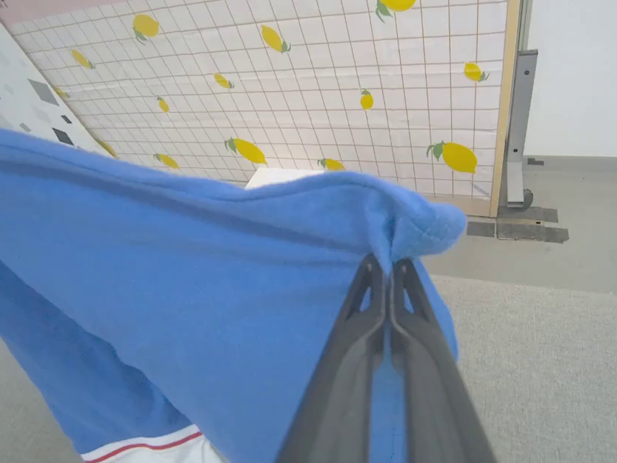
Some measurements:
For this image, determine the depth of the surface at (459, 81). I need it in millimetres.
The distance from the camera to the surface at (459, 81) is 697 mm.
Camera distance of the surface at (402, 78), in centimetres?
The surface at (402, 78) is at a depth of 74.4 cm.
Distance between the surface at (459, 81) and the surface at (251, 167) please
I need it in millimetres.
Taking depth into account, the surface at (459, 81) and the surface at (251, 167) are 671 mm apart.
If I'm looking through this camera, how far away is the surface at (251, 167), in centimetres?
The range from the camera to the surface at (251, 167) is 116.1 cm.
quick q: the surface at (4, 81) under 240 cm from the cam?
Yes
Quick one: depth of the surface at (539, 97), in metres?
The surface at (539, 97) has a depth from the camera of 0.811 m.
